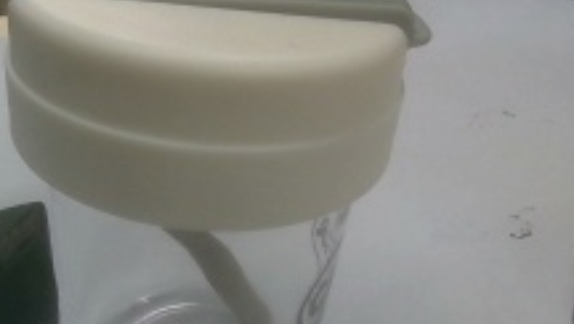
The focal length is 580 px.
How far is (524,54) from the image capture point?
0.467 meters

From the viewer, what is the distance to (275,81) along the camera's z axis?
0.292 feet

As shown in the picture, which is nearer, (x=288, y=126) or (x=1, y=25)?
(x=288, y=126)

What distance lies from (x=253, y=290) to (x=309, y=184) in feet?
0.090

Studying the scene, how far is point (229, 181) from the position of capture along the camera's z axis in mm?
93

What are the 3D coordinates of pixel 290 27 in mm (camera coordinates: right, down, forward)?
(1, -23, 102)

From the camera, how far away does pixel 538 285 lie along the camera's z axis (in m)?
0.234

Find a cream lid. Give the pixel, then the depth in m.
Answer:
(203, 94), 0.087 m

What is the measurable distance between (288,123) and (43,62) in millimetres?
41

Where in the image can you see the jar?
(208,309)

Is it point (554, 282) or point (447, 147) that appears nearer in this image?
point (554, 282)

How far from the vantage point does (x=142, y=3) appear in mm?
104

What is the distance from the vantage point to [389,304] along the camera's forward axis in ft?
0.701

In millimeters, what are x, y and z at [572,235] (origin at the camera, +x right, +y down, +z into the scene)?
(130, 34, 267)

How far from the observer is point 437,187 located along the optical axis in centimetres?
28.5

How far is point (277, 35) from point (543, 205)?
0.749ft

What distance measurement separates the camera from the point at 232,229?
97mm

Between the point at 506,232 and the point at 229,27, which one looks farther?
the point at 506,232
